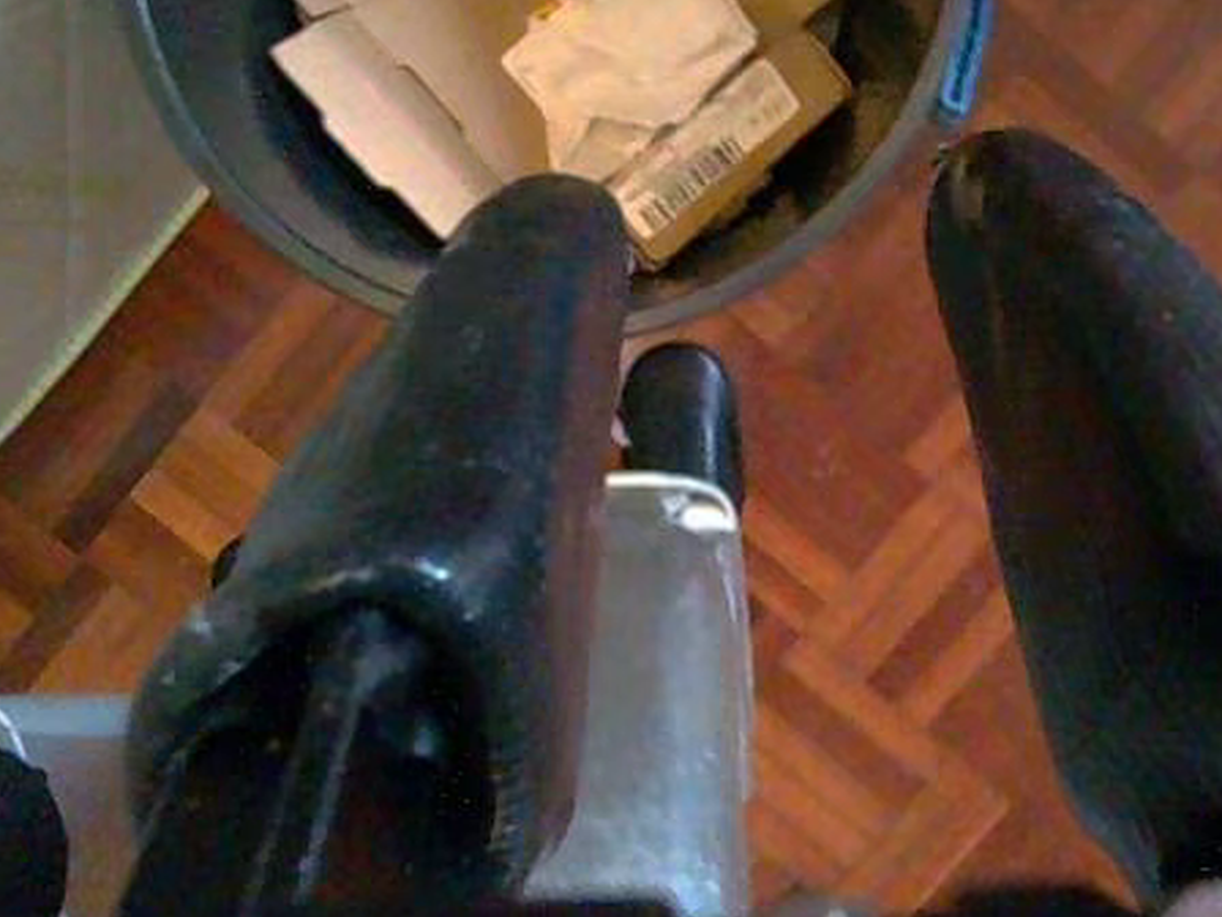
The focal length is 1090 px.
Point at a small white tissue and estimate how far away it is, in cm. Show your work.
Pixel: (645, 36)
Endpoints: (529, 23), (696, 105)
Size in pixels = √((696 − 529)² + (105 − 23)²) = 186 px
Actual size ≈ 8.5 cm
Distance = focal length × actual size ÷ size in pixels = 1090 × 8.5 ÷ 186 = 49.8 cm
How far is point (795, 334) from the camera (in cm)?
66.3
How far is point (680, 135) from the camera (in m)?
0.479
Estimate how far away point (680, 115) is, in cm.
48.4
